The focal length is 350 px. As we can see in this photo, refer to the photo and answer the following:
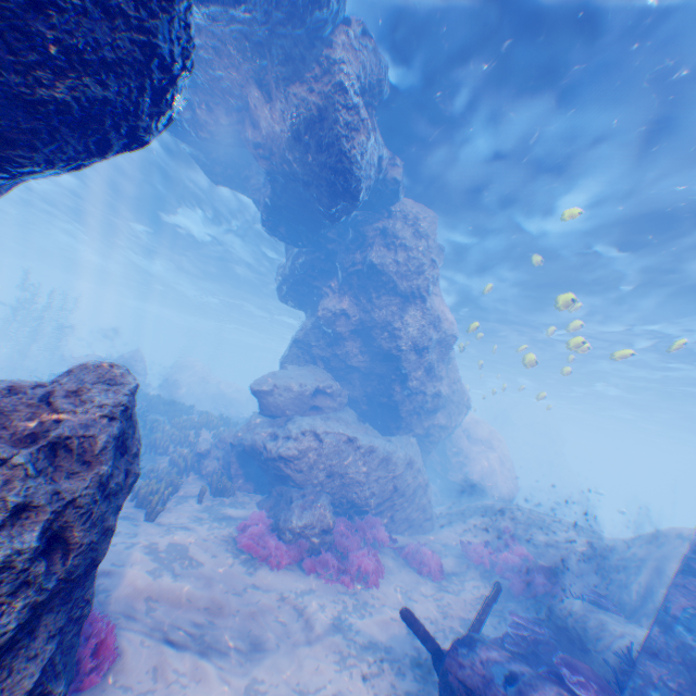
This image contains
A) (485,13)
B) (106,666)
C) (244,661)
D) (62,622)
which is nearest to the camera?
(62,622)

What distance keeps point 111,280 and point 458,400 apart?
45.7 m

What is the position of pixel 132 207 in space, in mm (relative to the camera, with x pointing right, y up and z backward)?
(-13434, 8764, -21656)

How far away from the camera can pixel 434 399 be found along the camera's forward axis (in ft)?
50.8

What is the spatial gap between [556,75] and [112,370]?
11.1 m

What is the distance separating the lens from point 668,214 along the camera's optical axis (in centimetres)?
1132

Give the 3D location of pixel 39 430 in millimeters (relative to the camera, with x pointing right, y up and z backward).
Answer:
(-2987, -795, -3371)

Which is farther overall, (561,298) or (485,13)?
(561,298)

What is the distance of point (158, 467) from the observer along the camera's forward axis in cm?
1248

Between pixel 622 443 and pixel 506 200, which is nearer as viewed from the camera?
pixel 506 200

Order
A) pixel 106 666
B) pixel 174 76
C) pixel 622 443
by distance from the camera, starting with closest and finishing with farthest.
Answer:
pixel 174 76, pixel 106 666, pixel 622 443

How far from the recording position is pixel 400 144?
37.6 feet

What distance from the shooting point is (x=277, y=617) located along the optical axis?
722cm

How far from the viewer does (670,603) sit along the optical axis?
639 centimetres

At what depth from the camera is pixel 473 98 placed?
934 cm

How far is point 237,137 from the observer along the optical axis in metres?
10.9

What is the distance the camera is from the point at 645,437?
169 feet

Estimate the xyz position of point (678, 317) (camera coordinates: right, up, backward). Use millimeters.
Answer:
(16242, 1525, -17125)

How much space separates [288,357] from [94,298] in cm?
6592

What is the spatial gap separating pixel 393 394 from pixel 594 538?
28.8ft

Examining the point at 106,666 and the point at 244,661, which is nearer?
the point at 106,666

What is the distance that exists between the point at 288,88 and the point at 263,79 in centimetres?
102

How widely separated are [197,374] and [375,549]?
27.5 m
